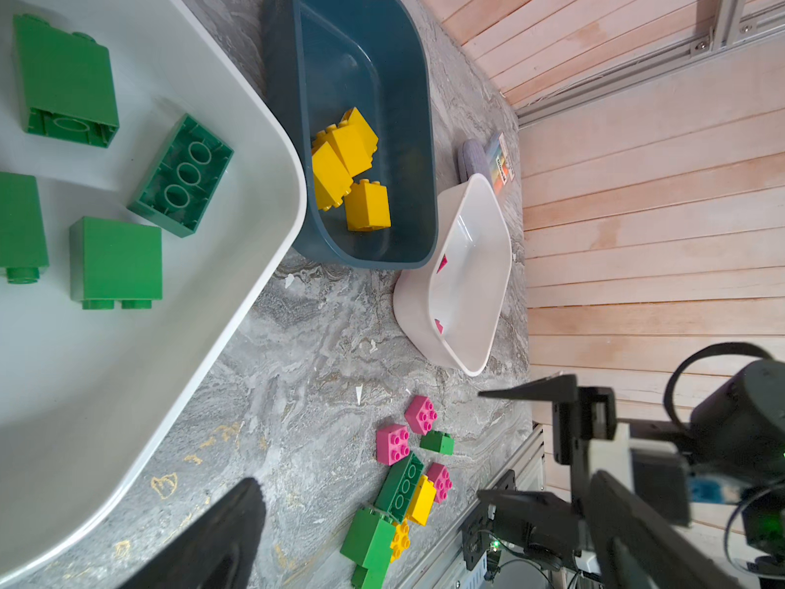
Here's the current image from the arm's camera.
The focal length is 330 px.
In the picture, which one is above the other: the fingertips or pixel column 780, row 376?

pixel column 780, row 376

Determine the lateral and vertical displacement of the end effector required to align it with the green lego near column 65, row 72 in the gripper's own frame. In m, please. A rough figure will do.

left: 0.17 metres, up: 0.11 metres

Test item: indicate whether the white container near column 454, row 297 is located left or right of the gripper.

right

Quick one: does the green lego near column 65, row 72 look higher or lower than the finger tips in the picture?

higher

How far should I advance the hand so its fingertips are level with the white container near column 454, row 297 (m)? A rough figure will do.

0.39 metres

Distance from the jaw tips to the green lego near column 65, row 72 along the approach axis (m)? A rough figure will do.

0.13 metres

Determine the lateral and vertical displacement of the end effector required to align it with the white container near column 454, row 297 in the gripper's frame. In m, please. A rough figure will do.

right: 0.05 metres, down: 0.13 metres

